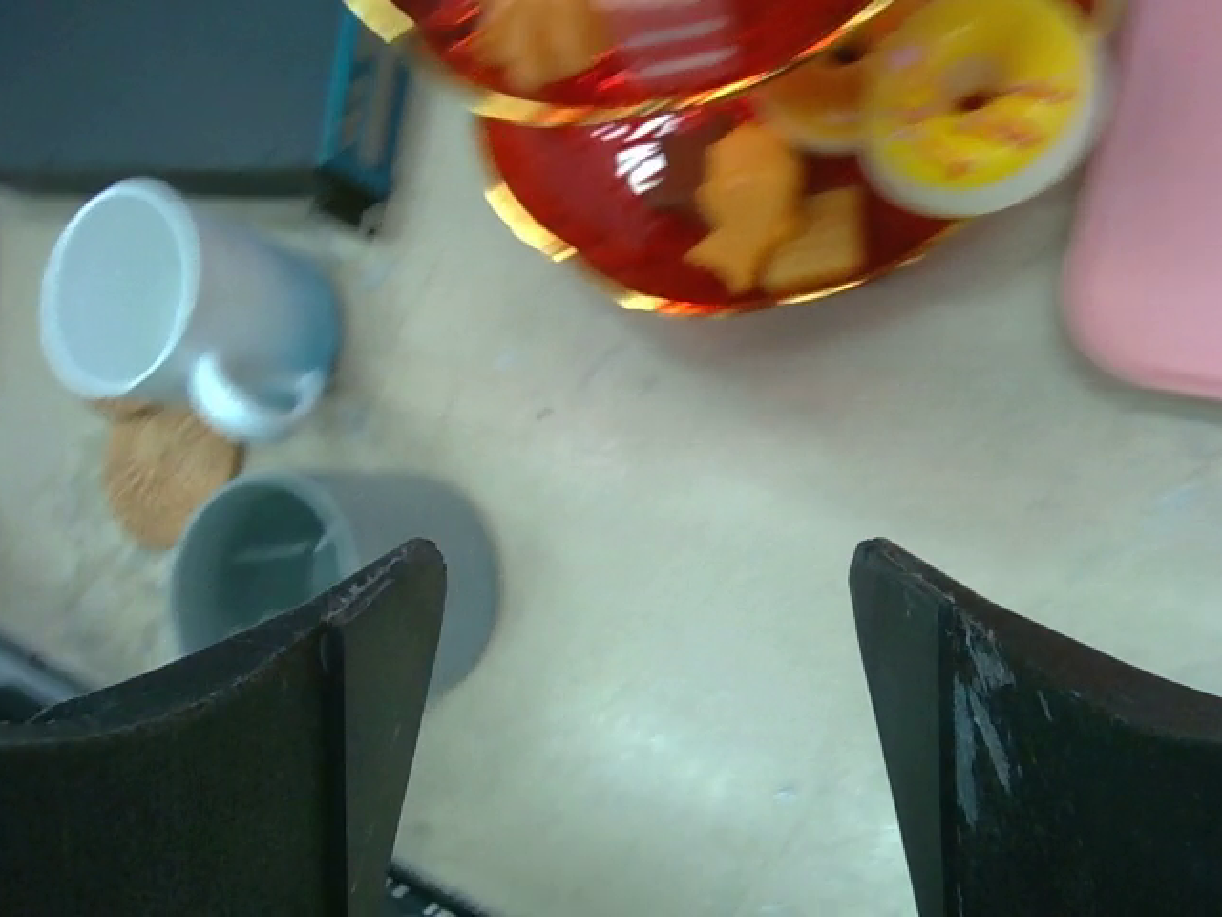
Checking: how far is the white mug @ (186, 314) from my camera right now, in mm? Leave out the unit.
314

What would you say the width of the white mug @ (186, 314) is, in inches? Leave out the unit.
3.2

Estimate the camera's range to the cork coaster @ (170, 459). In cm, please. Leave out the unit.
43.3

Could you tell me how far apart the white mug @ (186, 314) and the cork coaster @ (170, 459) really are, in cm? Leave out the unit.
15.1

